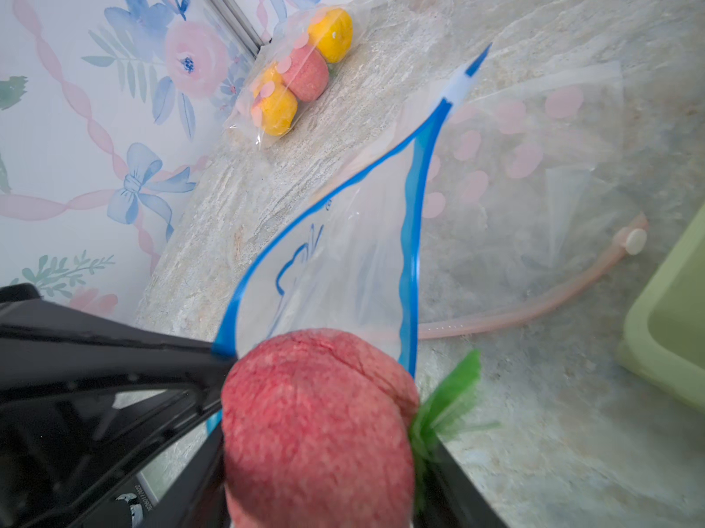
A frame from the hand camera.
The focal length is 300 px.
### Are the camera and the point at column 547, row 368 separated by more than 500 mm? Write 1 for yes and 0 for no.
0

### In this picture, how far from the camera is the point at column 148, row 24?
500 mm

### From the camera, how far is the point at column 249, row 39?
639 mm

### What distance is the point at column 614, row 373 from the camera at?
201 mm

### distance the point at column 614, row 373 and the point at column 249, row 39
791 mm

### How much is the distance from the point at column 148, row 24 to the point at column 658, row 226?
741 mm

